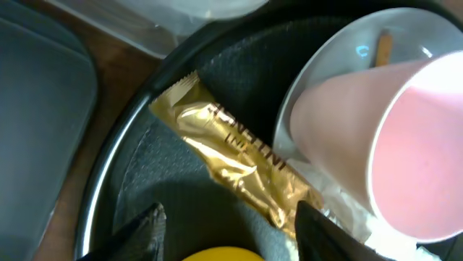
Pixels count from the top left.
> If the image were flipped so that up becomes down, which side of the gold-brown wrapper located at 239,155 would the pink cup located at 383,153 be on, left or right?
right
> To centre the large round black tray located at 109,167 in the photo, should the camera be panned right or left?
left
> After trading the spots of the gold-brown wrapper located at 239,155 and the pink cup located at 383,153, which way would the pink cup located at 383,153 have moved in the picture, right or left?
left
